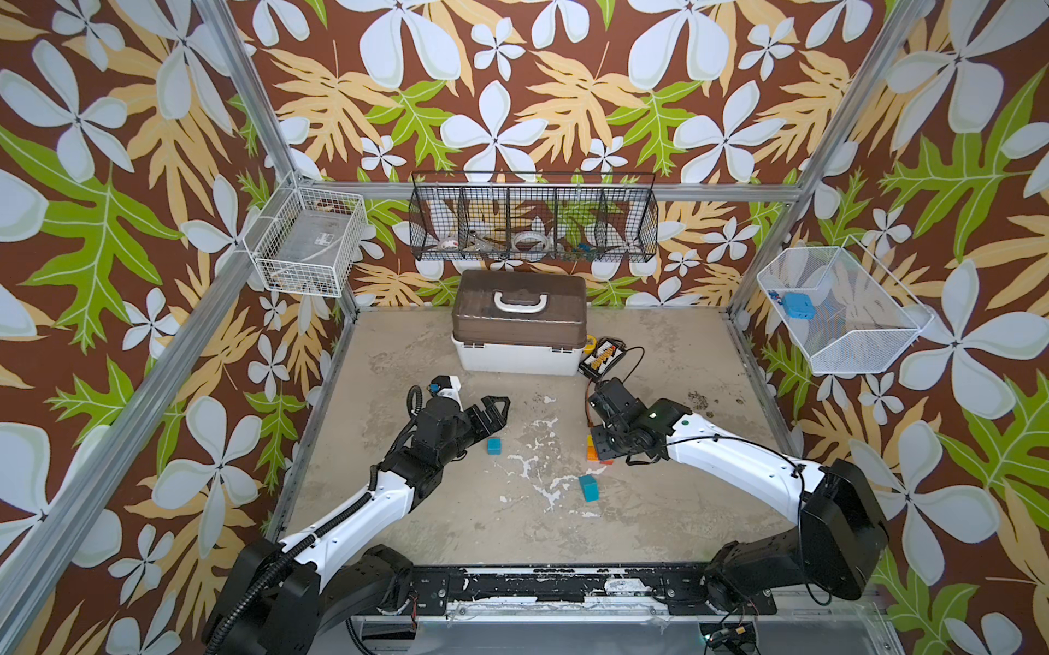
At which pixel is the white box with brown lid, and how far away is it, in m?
(502, 321), 0.908 m
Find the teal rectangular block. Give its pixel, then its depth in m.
(589, 487), 0.883 m
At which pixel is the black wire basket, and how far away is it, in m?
(463, 215), 0.980 m
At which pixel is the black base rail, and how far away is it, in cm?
(637, 590), 76.6 cm
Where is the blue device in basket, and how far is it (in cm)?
(797, 305), 87.4 cm
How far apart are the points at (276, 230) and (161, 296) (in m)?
0.292
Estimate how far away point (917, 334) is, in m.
0.673
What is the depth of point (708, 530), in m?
0.832
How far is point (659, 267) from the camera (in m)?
1.161
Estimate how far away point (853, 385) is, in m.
0.808
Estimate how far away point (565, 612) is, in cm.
74.6
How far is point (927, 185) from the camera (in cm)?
66.8
